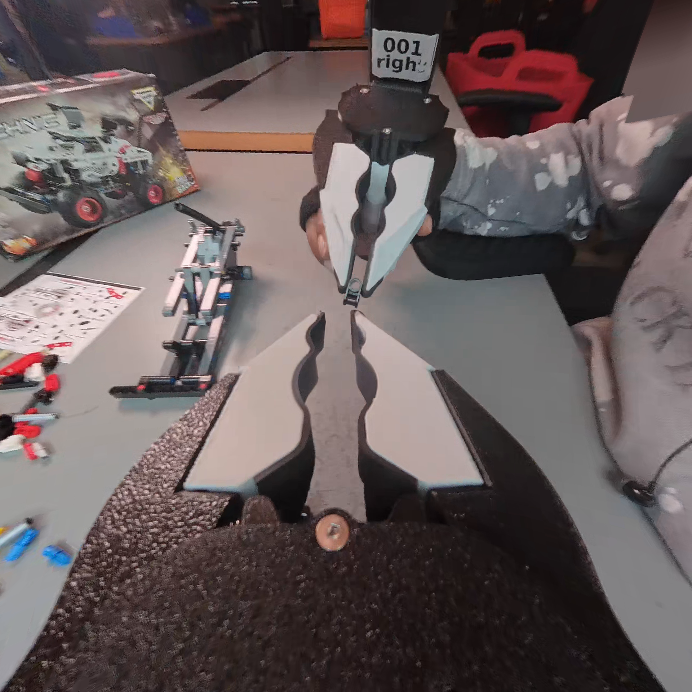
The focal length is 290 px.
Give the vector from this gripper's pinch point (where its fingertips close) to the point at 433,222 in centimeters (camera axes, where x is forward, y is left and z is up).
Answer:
(5.2, -6.2, 7.3)

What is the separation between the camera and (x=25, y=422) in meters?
0.221

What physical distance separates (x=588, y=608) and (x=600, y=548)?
182 mm

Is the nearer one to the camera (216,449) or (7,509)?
(216,449)

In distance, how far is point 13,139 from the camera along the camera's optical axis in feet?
1.027

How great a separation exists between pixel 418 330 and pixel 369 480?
216 mm

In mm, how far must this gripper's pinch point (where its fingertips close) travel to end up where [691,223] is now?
259

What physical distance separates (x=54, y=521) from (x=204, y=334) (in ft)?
0.537

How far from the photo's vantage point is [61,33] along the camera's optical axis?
1.926 m

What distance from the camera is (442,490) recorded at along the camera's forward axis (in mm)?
63

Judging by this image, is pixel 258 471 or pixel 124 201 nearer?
pixel 258 471

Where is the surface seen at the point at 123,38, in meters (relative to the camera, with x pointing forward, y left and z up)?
(2.077, 1.595, 2.201)

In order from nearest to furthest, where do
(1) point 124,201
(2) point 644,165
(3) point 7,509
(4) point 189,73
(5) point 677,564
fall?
(5) point 677,564 → (3) point 7,509 → (2) point 644,165 → (1) point 124,201 → (4) point 189,73

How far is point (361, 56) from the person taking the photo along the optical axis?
1166mm

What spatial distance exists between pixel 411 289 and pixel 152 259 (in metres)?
0.320

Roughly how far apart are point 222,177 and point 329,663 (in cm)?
62.7

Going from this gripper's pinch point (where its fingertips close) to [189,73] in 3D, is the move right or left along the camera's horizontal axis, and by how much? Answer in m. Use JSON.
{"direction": "left", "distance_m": 1.359}

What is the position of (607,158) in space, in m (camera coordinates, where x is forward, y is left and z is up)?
(0.285, -0.256, 0.184)

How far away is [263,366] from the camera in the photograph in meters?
0.098

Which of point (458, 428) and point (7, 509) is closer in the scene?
point (458, 428)

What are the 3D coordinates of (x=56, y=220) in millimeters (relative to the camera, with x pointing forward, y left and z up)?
(368, 367, 159)

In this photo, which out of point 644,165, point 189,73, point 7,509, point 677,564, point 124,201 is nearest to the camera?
point 677,564

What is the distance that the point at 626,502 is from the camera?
7.25 inches

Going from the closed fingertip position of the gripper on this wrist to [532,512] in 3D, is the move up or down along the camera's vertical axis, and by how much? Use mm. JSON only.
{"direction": "down", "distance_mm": 48}

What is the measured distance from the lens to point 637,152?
26.3 centimetres

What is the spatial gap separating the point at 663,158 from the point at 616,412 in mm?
227

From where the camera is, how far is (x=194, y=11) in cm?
256.0
